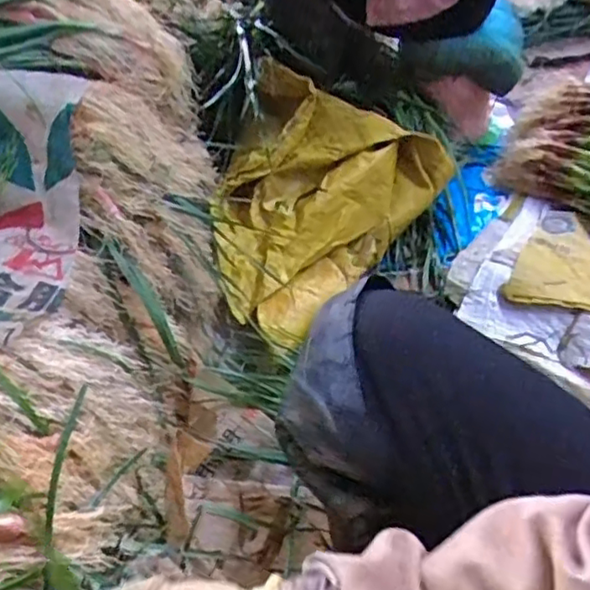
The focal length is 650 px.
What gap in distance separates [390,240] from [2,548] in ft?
2.593

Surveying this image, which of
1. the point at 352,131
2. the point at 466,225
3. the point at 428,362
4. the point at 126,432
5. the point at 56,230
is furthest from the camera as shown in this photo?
the point at 466,225

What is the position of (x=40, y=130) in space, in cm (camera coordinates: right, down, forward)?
(-27.6, -17.9, 71.5)

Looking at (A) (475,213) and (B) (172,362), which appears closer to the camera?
(B) (172,362)

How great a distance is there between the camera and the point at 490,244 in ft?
3.459

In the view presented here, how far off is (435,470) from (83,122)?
0.538 meters

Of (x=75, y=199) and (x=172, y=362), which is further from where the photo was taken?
(x=172, y=362)

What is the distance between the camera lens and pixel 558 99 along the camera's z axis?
46.12 inches

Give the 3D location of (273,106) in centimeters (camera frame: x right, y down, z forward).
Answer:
(-3.4, -30.0, 104.2)

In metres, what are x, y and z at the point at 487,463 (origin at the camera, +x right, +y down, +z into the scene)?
(0.132, 0.116, 0.447)

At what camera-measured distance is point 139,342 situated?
771mm

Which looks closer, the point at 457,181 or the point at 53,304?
the point at 53,304

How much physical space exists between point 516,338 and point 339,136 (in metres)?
0.423

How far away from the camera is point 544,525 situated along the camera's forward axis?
346mm

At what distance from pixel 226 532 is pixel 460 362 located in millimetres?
316

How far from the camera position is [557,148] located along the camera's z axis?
113.4 centimetres

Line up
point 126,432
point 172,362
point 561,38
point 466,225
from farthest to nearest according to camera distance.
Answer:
1. point 561,38
2. point 466,225
3. point 172,362
4. point 126,432

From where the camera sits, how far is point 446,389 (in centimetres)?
46.6

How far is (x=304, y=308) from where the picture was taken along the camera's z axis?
3.156 feet

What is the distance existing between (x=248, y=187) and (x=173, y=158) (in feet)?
0.682

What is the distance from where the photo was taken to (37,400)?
0.544 metres

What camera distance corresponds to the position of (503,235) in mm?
1103

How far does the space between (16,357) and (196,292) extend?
334 millimetres
